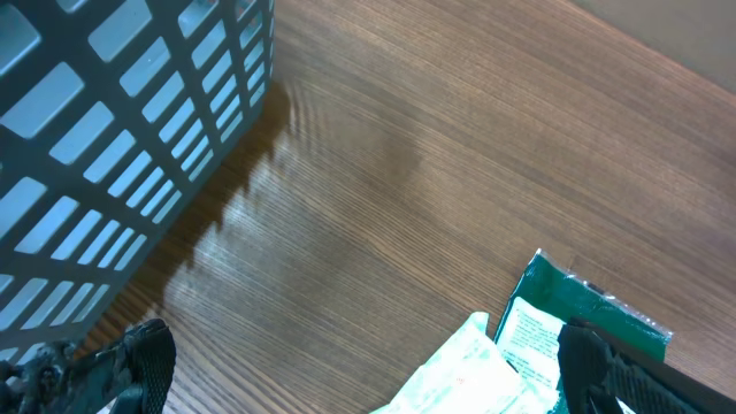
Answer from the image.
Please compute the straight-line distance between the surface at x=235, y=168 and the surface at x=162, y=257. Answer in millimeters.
91 millimeters.
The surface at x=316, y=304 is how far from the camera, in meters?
0.296 meters.
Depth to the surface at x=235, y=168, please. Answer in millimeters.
322 millimeters.
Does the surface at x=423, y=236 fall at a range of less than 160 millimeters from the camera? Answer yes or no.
No.
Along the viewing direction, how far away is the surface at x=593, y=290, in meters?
0.323 meters.
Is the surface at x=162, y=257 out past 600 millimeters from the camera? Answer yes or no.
No.
